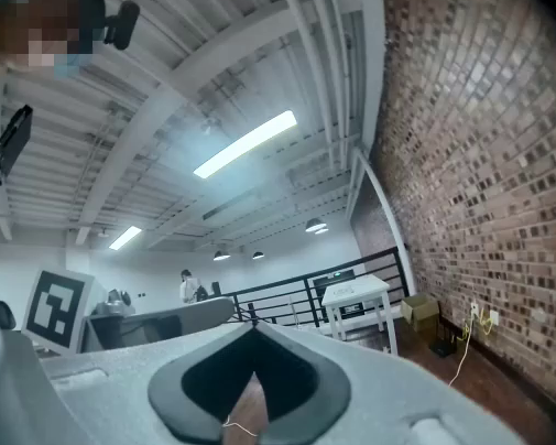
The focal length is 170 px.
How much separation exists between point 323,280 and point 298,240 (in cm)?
249.0

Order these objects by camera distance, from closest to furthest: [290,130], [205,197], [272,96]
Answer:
[272,96] → [290,130] → [205,197]

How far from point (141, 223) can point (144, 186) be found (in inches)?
60.24

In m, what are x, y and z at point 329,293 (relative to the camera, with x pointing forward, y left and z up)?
(1.762, -0.600, -0.787)

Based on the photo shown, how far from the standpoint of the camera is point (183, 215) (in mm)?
3400

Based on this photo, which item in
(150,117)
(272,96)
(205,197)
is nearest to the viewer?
(150,117)

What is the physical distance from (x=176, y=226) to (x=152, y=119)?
9.153 ft

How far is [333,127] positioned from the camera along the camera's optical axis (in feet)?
8.27

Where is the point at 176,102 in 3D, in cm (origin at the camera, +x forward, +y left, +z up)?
(109.5, 80.2, 102.9)

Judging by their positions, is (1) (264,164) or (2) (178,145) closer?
(2) (178,145)

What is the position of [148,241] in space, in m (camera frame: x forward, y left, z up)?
(3.779, 3.596, -0.471)

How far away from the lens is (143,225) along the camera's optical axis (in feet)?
10.88

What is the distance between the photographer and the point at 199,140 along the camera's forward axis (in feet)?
6.47

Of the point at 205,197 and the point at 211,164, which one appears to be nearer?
the point at 211,164

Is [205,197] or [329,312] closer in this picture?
[329,312]

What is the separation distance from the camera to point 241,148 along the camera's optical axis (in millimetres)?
1608

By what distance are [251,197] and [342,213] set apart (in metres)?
4.41

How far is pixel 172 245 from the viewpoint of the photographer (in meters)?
4.72

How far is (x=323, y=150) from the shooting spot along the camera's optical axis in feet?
8.45

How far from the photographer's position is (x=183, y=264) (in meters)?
4.94

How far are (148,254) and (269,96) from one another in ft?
16.12

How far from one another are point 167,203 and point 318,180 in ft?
11.74

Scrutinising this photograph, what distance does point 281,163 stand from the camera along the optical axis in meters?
2.72
